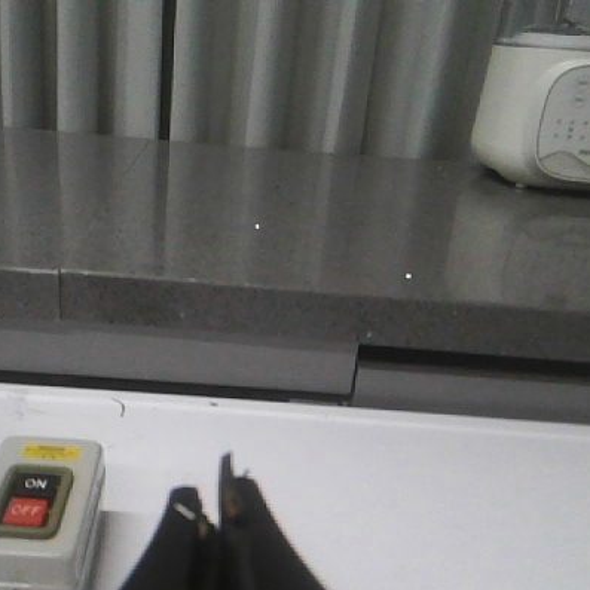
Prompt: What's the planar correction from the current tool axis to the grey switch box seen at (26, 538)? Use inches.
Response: Go 3.2 in to the left and 5.0 in down.

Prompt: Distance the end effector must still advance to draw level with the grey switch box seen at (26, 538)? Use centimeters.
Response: That'd be 17.6 cm.

